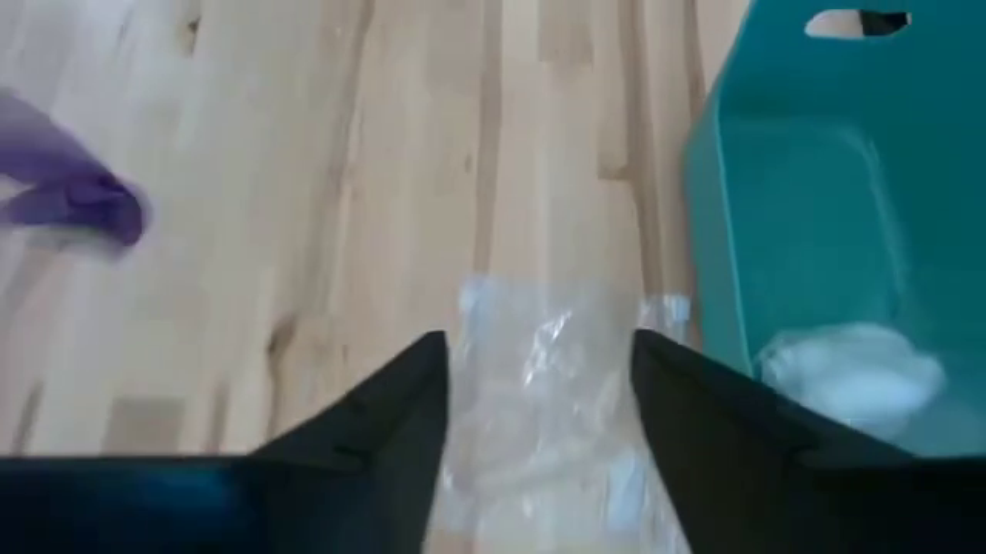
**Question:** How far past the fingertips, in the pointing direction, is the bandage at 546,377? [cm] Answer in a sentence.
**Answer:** Depth-wise, along the approach, the bandage at 546,377 lies in front of the fingers by 18.1 cm.

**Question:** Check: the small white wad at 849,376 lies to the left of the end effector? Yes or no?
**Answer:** No

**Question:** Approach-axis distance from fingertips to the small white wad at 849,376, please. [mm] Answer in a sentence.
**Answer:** The gripper's remaining advance to be level with the small white wad at 849,376 is 134 mm.

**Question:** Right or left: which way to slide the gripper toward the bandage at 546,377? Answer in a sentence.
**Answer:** With respect to the fingers, the bandage at 546,377 is located on the right.

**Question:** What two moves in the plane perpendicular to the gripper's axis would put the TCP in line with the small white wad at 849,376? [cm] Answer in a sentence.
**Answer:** The sideways and vertical offset from the gripper's axis to the small white wad at 849,376 is 18.2 cm to the right and 8.9 cm down.

